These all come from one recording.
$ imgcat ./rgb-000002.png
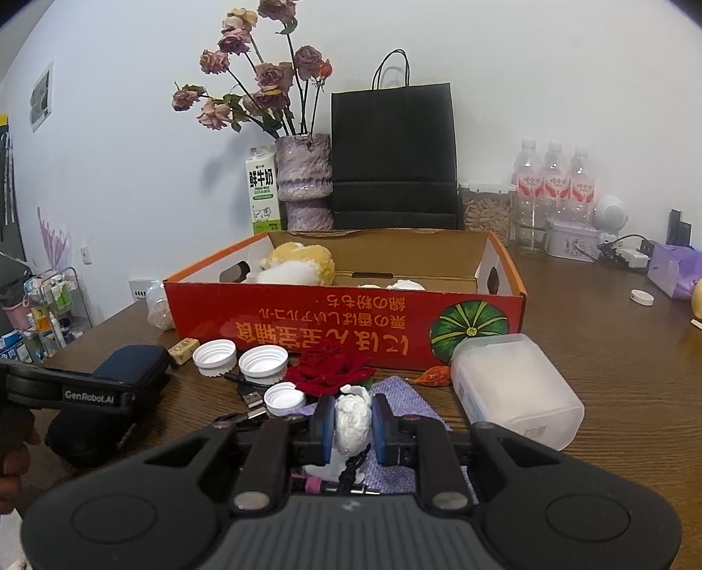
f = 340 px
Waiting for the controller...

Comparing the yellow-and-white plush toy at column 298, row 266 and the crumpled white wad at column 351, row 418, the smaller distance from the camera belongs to the crumpled white wad.
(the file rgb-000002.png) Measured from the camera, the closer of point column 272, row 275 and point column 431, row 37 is point column 272, row 275.
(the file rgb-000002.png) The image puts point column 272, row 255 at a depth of 46 cm.
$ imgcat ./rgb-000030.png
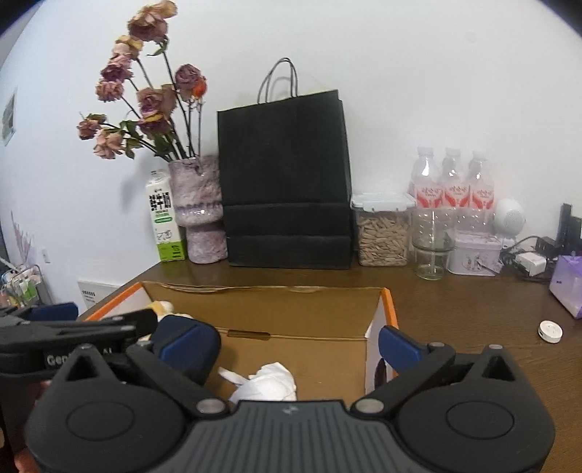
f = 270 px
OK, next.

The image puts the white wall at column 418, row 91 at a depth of 43 cm.
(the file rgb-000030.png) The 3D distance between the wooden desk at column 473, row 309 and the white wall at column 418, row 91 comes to 44 cm.
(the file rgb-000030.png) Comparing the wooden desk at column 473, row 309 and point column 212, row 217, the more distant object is point column 212, row 217.
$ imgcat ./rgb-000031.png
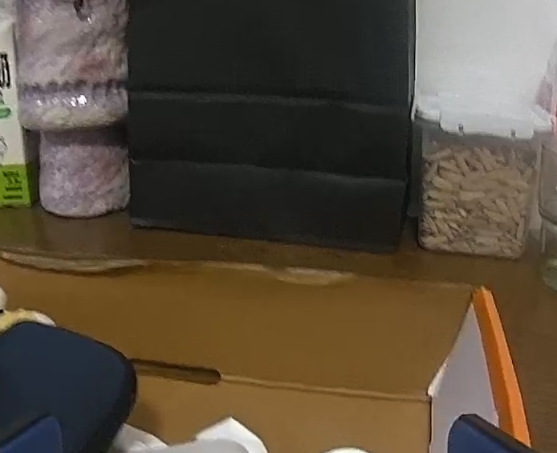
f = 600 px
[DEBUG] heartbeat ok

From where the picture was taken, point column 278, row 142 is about 51 cm away.
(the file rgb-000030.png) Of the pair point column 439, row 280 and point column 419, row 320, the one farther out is point column 439, row 280.
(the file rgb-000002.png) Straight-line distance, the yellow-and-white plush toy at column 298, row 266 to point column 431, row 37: 64 cm.
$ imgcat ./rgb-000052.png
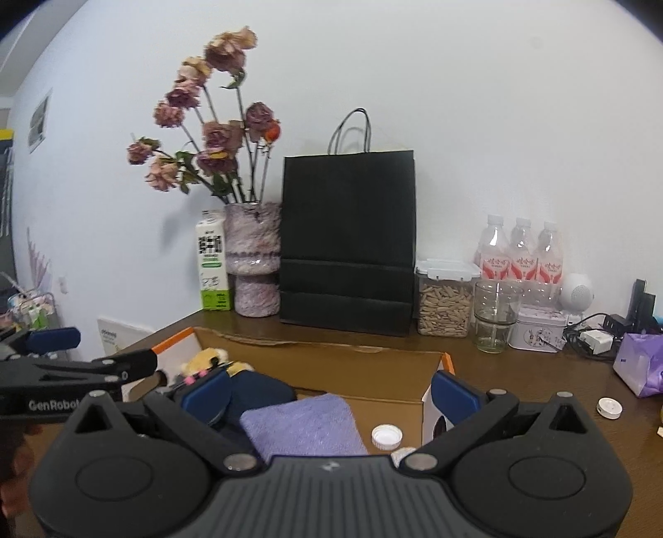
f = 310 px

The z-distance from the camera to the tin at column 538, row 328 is 45 cm.
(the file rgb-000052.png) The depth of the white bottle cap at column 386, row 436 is 28 cm.
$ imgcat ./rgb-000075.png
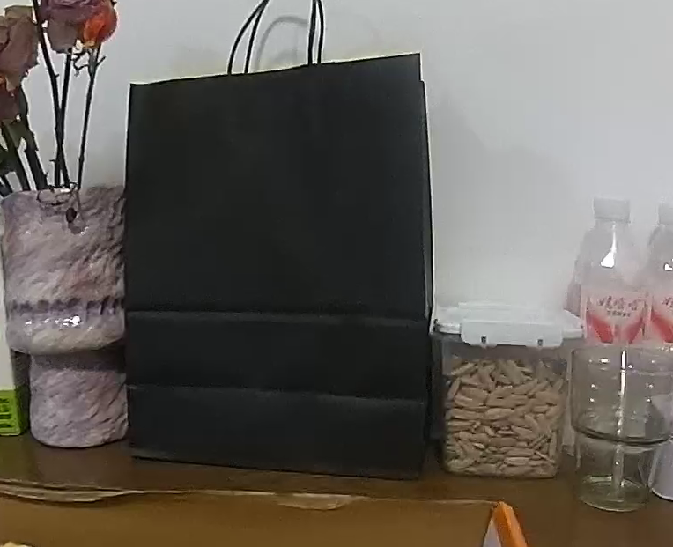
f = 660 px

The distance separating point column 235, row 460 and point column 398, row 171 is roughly 27 cm.
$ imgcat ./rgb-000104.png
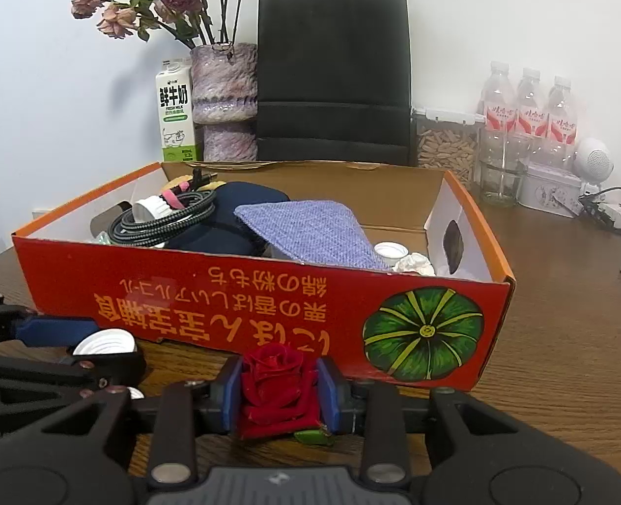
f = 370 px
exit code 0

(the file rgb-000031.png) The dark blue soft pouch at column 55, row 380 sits 22 cm from the camera.
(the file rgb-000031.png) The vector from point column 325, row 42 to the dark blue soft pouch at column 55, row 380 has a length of 35 cm.
